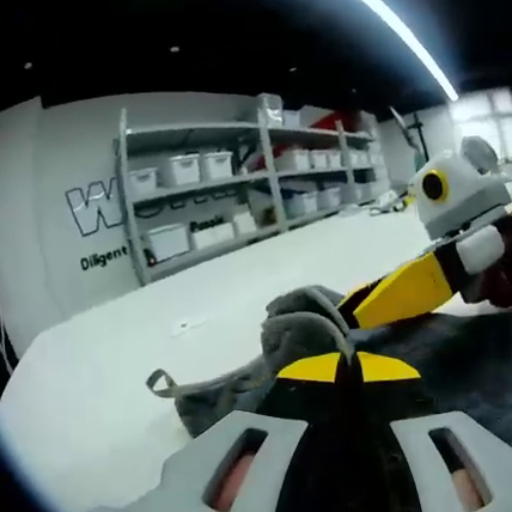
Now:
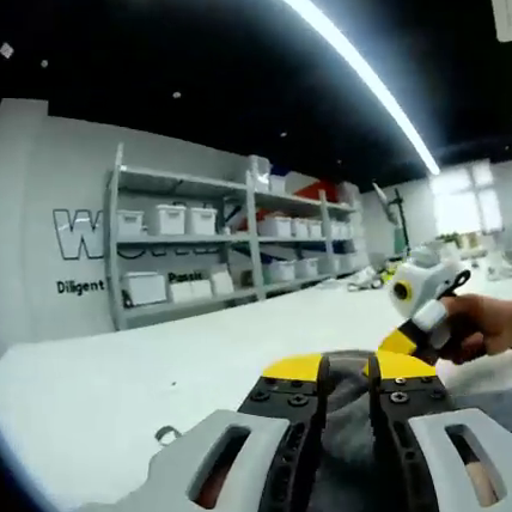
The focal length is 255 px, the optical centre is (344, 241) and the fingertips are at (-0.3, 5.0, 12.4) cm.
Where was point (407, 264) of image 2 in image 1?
[441, 156]
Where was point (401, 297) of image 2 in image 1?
[434, 195]
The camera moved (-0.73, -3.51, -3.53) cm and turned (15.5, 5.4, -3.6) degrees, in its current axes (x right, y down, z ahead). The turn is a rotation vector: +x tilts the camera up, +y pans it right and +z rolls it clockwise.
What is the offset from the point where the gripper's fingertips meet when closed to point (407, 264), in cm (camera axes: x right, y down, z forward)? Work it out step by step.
In image 1: (441, 156)
Lens distortion: too large to triangulate
Depth ≈ 30.3 cm
Right of the camera ≈ 7.7 cm
Down from the camera ≈ 2.9 cm
Offset = (right, down, depth) − fingertips = (7.7, 2.9, 30.3) − (-0.3, 5.0, 12.4) = (8.0, -2.1, 17.9) cm
Is that point where the fingertips would close? no
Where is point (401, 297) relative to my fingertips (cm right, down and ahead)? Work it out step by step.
In image 1: (434, 195)
Lens distortion: too large to triangulate
Depth ≈ 30.2 cm
Right of the camera ≈ 7.0 cm
Down from the camera ≈ 6.9 cm
Offset = (right, down, depth) − fingertips = (7.0, 6.9, 30.2) − (-0.3, 5.0, 12.4) = (7.3, 1.9, 17.8) cm
Is that point where the fingertips would close? no
